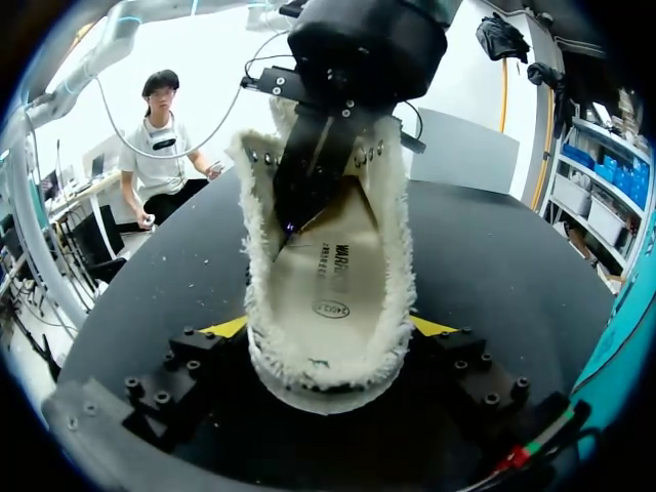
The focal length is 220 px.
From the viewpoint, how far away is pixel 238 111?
106.6 centimetres

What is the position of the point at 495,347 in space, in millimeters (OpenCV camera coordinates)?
(105, 65, 94)

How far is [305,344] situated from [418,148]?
14.1cm

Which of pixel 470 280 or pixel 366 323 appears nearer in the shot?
pixel 366 323

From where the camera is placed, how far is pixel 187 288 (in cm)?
13.4

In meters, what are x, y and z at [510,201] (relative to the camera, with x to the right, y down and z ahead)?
(0.399, -0.096, 0.343)

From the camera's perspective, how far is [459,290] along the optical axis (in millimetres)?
140

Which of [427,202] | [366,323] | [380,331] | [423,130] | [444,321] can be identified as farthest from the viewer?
[423,130]

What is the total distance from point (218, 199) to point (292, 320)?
0.259m

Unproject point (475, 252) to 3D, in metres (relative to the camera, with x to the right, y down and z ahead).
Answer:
(0.146, 0.008, 0.181)

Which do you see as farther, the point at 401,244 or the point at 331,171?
the point at 331,171

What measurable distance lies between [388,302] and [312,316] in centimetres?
3.6

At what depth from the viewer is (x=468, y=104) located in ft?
3.651

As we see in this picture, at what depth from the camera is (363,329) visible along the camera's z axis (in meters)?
0.088

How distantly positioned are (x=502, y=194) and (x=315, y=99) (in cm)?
50.2

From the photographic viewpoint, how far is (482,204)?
0.300 metres

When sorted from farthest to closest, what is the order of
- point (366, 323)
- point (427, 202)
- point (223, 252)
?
point (427, 202) → point (223, 252) → point (366, 323)

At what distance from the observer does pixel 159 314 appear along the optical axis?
110 millimetres

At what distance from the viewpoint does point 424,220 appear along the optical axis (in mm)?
234

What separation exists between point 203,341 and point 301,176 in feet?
0.368

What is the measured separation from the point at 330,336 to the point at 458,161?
1.369ft

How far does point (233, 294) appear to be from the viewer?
0.133m

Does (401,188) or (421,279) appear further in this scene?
(421,279)
